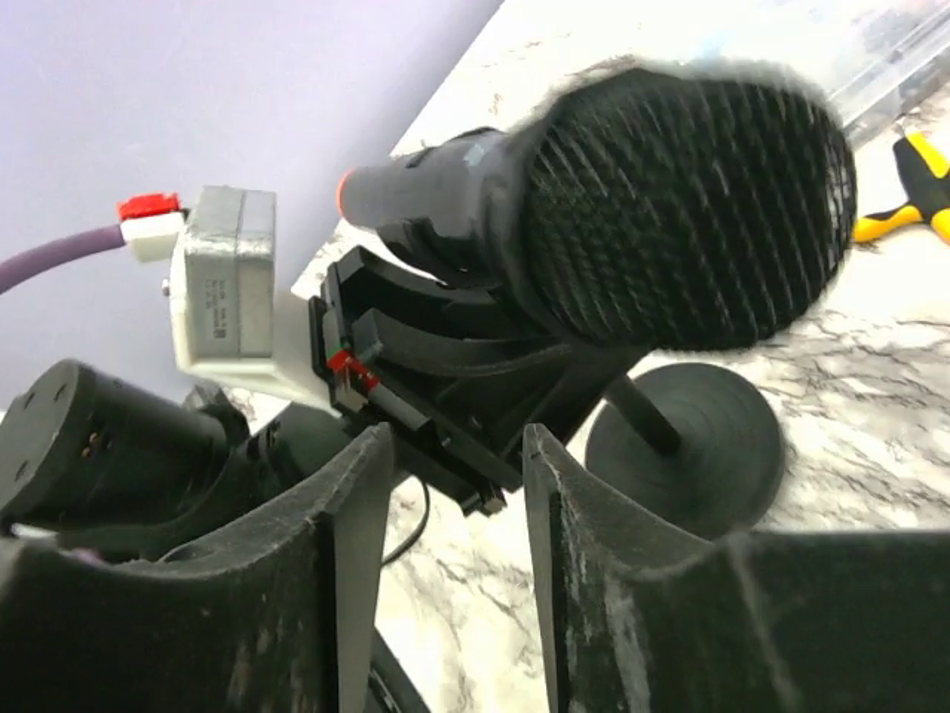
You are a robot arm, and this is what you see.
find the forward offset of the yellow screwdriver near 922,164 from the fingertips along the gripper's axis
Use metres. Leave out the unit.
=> 0.207
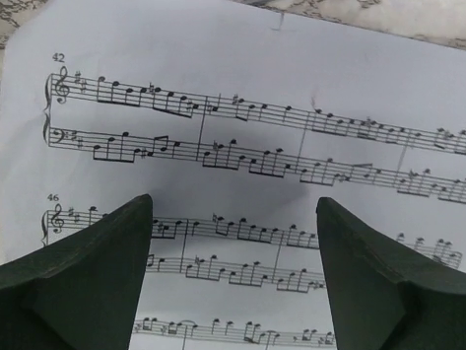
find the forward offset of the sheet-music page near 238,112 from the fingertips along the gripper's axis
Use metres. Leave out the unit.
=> 0.028
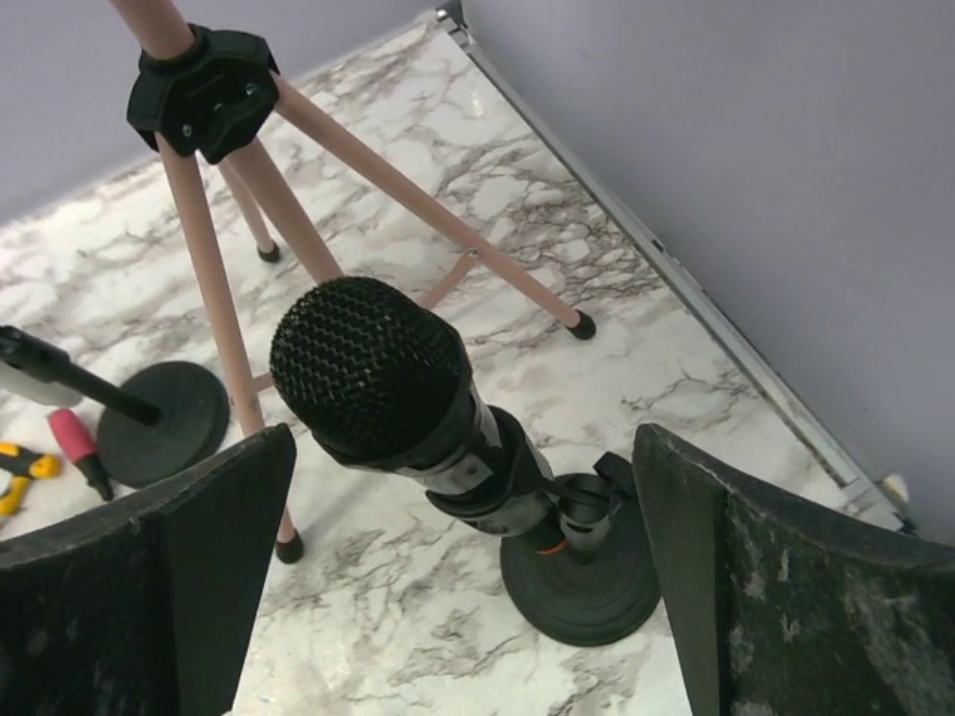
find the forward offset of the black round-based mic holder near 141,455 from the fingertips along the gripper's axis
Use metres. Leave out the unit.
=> 0.164
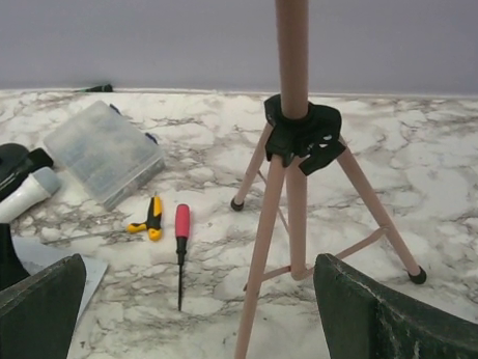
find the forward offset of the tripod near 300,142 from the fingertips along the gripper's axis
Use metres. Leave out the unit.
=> 0.148
